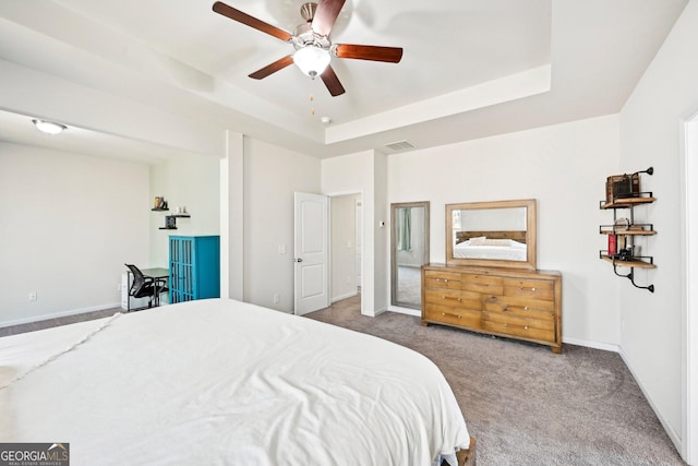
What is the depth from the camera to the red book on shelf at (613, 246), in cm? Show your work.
Edge pixels: (612, 234), (612, 256)
Physical span across the view ≈ 20.4 cm
Span in pixels = 256 − 234 = 22 px
Focal length ≈ 290 px
Distance = focal length × physical span ÷ span in pixels = 290 × 20.4 ÷ 22 = 268.9 cm
